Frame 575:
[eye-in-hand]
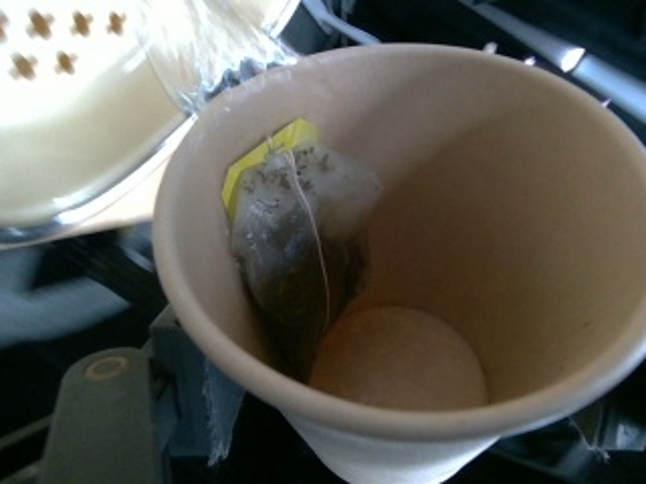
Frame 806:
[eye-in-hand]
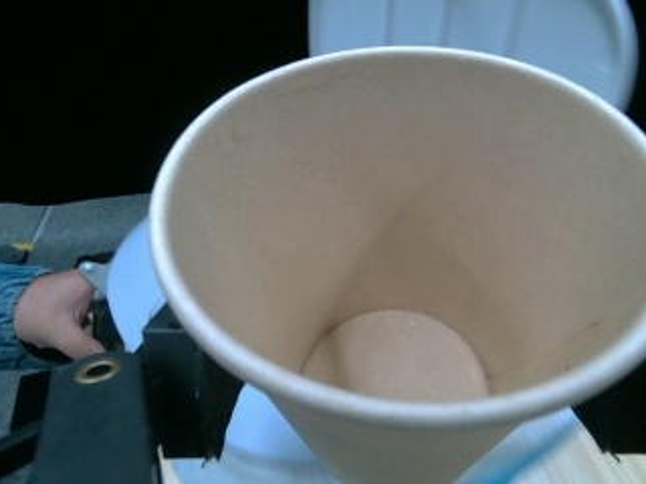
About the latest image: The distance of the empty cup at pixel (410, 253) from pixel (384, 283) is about 2 centimetres.
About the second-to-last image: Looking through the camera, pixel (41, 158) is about 12 centimetres away.
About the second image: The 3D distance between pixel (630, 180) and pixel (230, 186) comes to 7 centimetres.
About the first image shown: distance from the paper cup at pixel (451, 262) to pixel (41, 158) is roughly 12 centimetres
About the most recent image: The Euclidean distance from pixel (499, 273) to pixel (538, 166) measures 4 centimetres.
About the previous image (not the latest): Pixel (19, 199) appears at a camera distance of 11 centimetres.
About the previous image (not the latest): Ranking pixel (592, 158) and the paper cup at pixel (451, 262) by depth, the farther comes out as the paper cup at pixel (451, 262).
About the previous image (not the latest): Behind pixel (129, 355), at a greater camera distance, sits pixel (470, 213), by 4 centimetres.
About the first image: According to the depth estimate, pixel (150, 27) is 13 centimetres from the camera.
